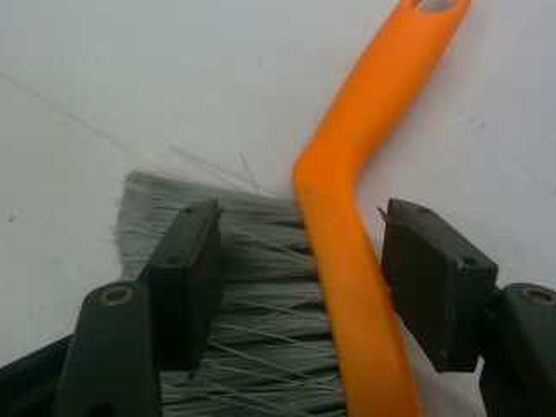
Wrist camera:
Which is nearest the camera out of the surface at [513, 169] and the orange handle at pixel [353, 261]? The orange handle at pixel [353, 261].
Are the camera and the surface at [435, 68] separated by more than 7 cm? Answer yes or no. Yes.
